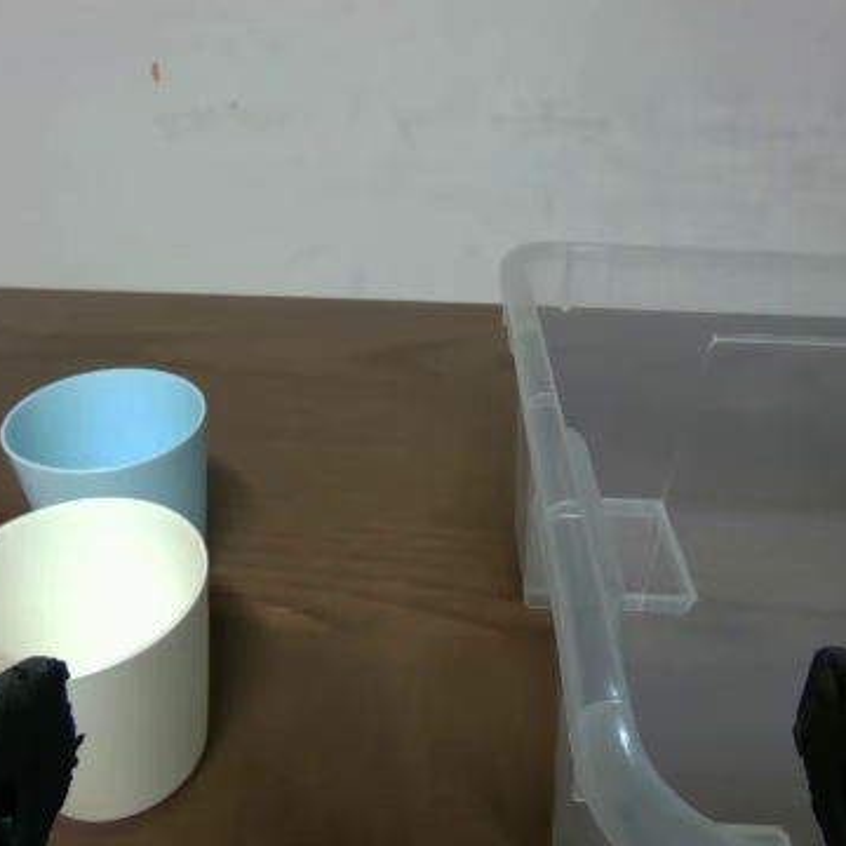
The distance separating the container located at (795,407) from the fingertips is 31.7 cm.
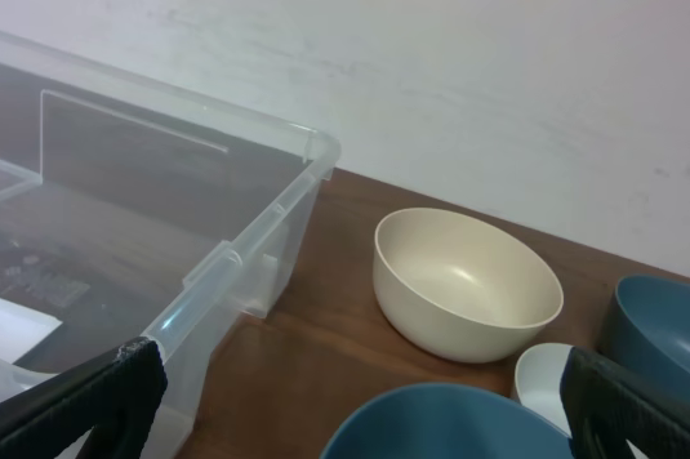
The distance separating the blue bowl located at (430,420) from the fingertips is 16.9 cm.
